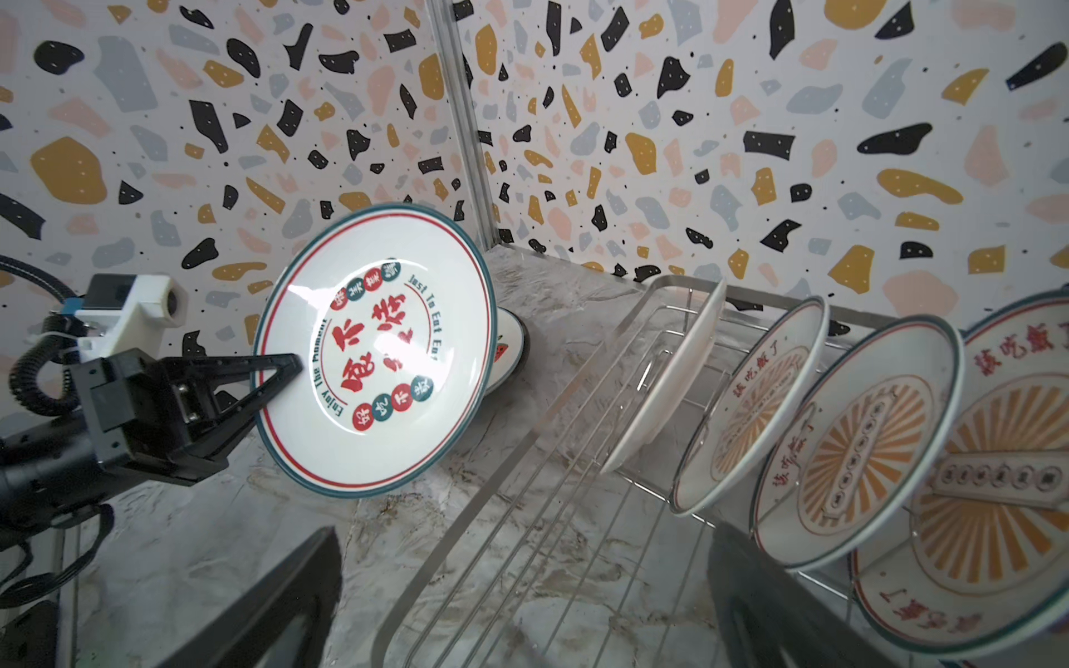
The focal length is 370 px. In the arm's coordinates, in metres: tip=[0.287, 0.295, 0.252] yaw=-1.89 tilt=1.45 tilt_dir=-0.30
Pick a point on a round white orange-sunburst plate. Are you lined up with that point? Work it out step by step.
Round white orange-sunburst plate: pixel (970, 588)
Where the gripper would land if lowered straight down: below the image
Gap right in the image ≈ 0.211 m
Gap up in the image ≈ 0.039 m
Image right, in the arm's axes = (cos(yaw), sin(yaw)) = (cos(-1.89), sin(-1.89)) = (-0.314, -0.949)
Image up, in the arm's axes = (-sin(yaw), cos(yaw)) = (0.949, -0.314)
Move = gap right × image right + gap up × image up = 0.211 × (-0.314, -0.949) + 0.039 × (0.949, -0.314) = (-0.029, -0.212) m
Goal = tip + move = (0.287, 0.295) + (-0.029, -0.212) = (0.258, 0.083) m
Length of the move = √((-0.029)² + (-0.212)²) = 0.214 m
Lined up (within 0.02 m)? 0.214 ≥ 0.02, so no
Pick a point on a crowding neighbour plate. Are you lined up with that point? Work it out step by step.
Crowding neighbour plate: pixel (670, 388)
Where the gripper would land if lowered straight down: below the image
Gap right in the image ≈ 0.083 m
Gap up in the image ≈ 0.130 m
Image right, in the arm's axes = (cos(yaw), sin(yaw)) = (cos(-1.89), sin(-1.89)) = (-0.314, -0.949)
Image up, in the arm's axes = (-sin(yaw), cos(yaw)) = (0.949, -0.314)
Move = gap right × image right + gap up × image up = 0.083 × (-0.314, -0.949) + 0.130 × (0.949, -0.314) = (0.097, -0.120) m
Goal = tip + move = (0.287, 0.295) + (0.097, -0.120) = (0.384, 0.175) m
Length of the move = √(0.097² + (-0.120)²) = 0.154 m
Lined up (within 0.02 m)? 0.154 ≥ 0.02, so no
